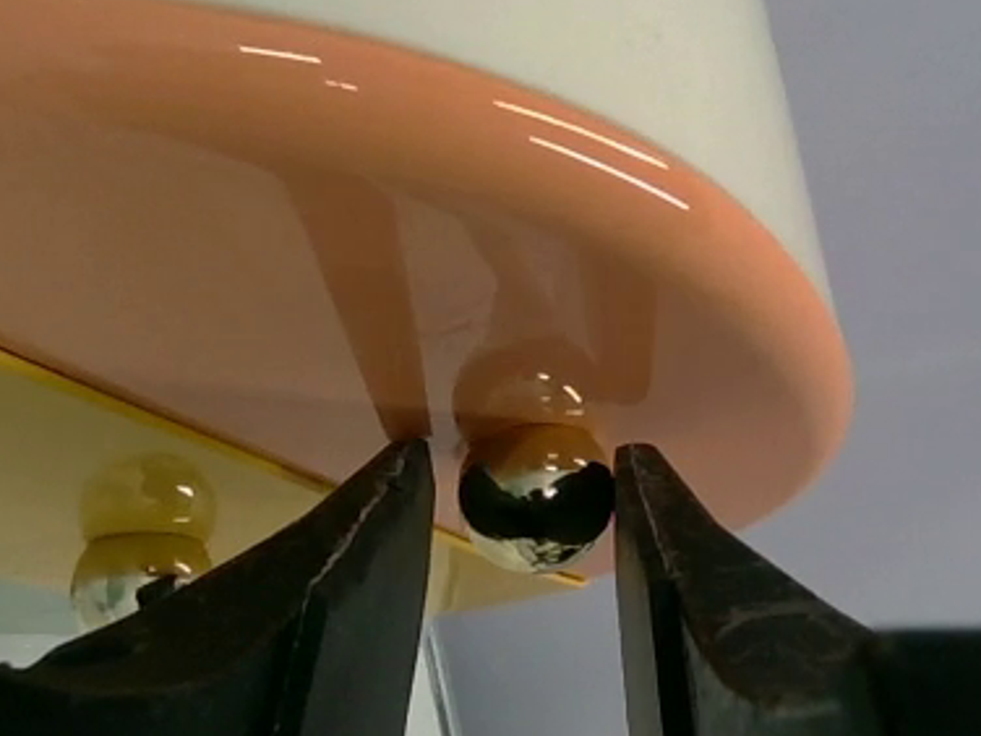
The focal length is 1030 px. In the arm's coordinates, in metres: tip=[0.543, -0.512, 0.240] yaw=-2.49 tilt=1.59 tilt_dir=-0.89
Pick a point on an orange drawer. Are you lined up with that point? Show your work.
Orange drawer: pixel (262, 204)
Spot straight below the gripper: (517, 459)
Gap right in the picture ≈ -0.063 m
Gap up in the picture ≈ -0.011 m, after correcting for the viewing angle (in raw pixels, the point is above the landing spot)
Picture right, in the arm's axes = (cos(yaw), sin(yaw)) = (cos(-2.49), sin(-2.49)) = (-0.795, -0.606)
Picture up, in the arm's axes = (-sin(yaw), cos(yaw)) = (0.606, -0.795)
Move = gap right · picture right + gap up · picture up = -0.063 · (-0.795, -0.606) + (-0.011) · (0.606, -0.795) = (0.043, 0.047) m
Goal = tip + move = (0.543, -0.512) + (0.043, 0.047) = (0.586, -0.465) m
Length of the move = √(0.043² + 0.047²) = 0.064 m
Lined up (within 0.02 m)? 0.064 ≥ 0.02, so no
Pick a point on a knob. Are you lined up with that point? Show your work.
Knob: pixel (536, 494)
Spot straight below the gripper: (517, 459)
Gap right in the picture ≈ -0.003 m
Gap up in the picture ≈ -0.009 m
Picture right, in the arm's axes = (cos(yaw), sin(yaw)) = (cos(-2.49), sin(-2.49)) = (-0.795, -0.606)
Picture up, in the arm's axes = (-sin(yaw), cos(yaw)) = (0.606, -0.795)
Move = gap right · picture right + gap up · picture up = -0.003 · (-0.795, -0.606) + (-0.009) · (0.606, -0.795) = (-0.003, 0.009) m
Goal = tip + move = (0.543, -0.512) + (-0.003, 0.009) = (0.540, -0.503) m
Length of the move = √((-0.003)² + 0.009²) = 0.009 m
Lined up (within 0.02 m)? 0.009 < 0.02, so yes
